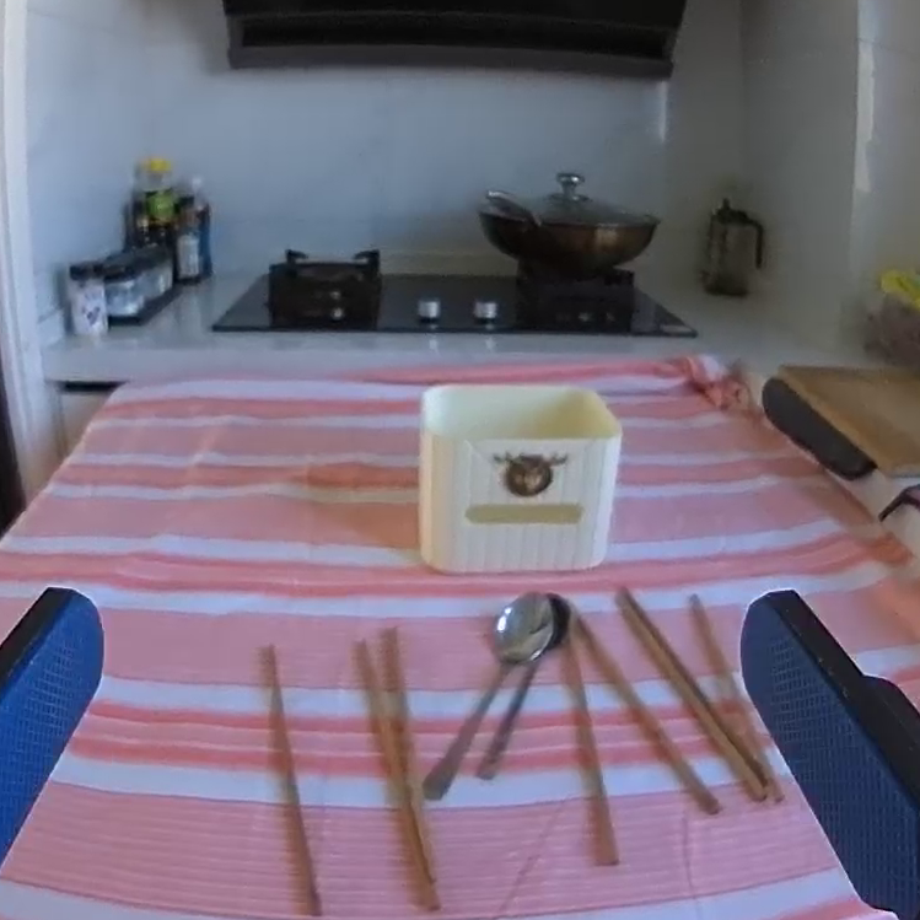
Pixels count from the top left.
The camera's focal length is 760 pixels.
Tell me the width of the cream utensil box at (518, 467) in the real world.
Answer: 160 millimetres
Let me know the depth of the wooden cutting board.
Answer: 757 millimetres
